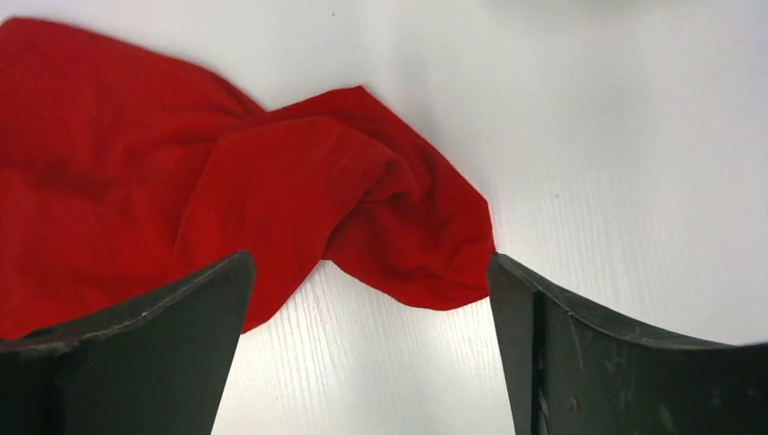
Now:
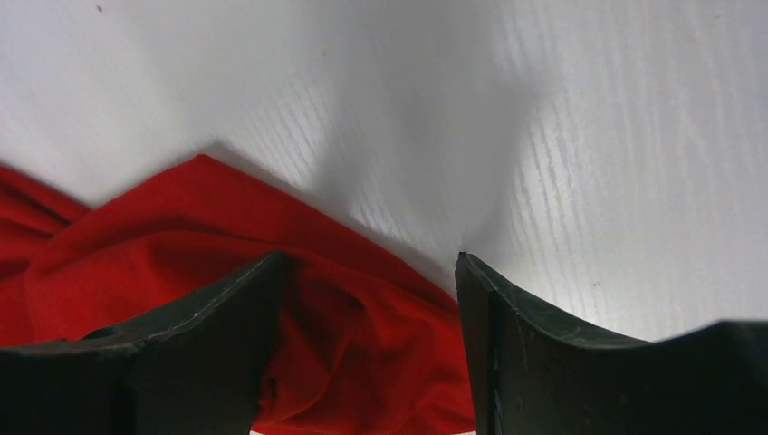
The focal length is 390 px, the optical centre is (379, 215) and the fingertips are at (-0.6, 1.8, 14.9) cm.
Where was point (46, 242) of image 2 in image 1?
[240, 120]
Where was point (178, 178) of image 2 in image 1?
[344, 94]
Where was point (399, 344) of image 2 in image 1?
[444, 218]
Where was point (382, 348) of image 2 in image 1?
[436, 217]
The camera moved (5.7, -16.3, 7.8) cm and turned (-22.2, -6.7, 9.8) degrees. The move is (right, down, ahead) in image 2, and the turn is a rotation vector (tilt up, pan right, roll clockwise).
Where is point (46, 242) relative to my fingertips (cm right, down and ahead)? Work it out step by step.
In image 1: (240, 120)
Lens distortion: small
With the camera's turn undone = (240, 120) rotated by (22.2, 6.7, -9.8) degrees = (240, -31)
Shift in y = -31 - 242 = -273 px
Pixels from centre = -31 - 215 = -246 px
Depth = (focal length * move down - pixels from centre * move ahead) / shift = (390 * (-16.3) - (-246) * 7.8) / (-273) = (-6357 - (-1918.8)) / (-273) = -4438.2 / (-273) = 16.3 cm
Right of the camera ≈ -14.1 cm
Down from the camera ≈ 1.2 cm
From the fingertips = (right, down, depth) - fingertips = (-14.1, 1.2, 16.3) - (-0.6, 1.8, 14.9) = (-13.5, -0.6, 1.4) cm
Between the fingers? no
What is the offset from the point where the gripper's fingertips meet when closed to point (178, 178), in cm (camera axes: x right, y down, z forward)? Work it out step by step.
In image 1: (344, 94)
Lens distortion: small
With the camera's turn undone = (344, 94) rotated by (22.2, 6.7, -9.8) degrees = (348, -97)
Shift in y = -97 - 178 = -275 px
Pixels from centre = -97 - 215 = -312 px
Depth = (focal length * move down - pixels from centre * move ahead) / shift = (390 * (-16.3) - (-312) * 7.8) / (-275) = (-6357 - (-2433.6)) / (-275) = -3923.4 / (-275) = 14.3 cm
Right of the camera = (x - centre x) * depth / focal length = (178 - 379) * 14.3 / 390 = -7.4 cm
Down from the camera = (y - centre y) * depth / focal length = (178 - 215) * 14.3 / 390 = -1.4 cm
From the fingertips = (right, down, depth) - fingertips = (-7.4, -1.4, 14.3) - (-0.6, 1.8, 14.9) = (-6.8, -3.2, -0.6) cm
Between the fingers? no
